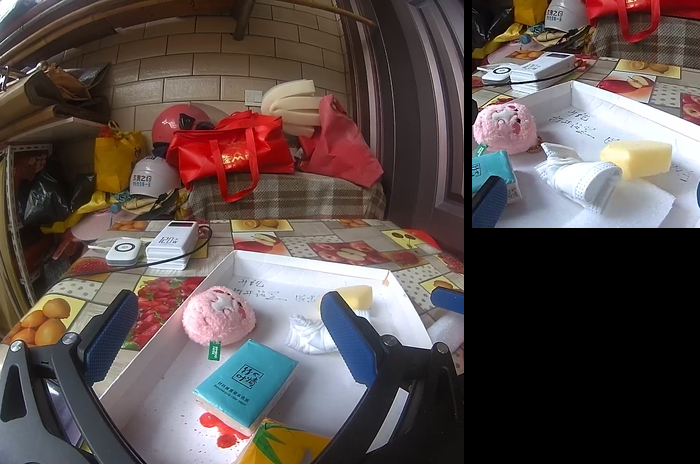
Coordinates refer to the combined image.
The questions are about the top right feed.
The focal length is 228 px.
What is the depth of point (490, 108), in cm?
23.8
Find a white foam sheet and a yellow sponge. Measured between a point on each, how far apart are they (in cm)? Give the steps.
White foam sheet: at (619, 227), depth ≈ 15.0 cm
Yellow sponge: at (638, 157), depth ≈ 19.3 cm
Difference across the image ≈ 4.8 cm
Depth difference = 19.3 − 15.0 = 4.3 cm
Distance = √(difference across the image² + depth difference²) = √(4.8² + 4.3²) = 6.4 cm
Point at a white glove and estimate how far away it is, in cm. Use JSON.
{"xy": [580, 177], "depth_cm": 16.1}
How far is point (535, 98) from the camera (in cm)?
30.7
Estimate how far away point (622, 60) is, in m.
0.58
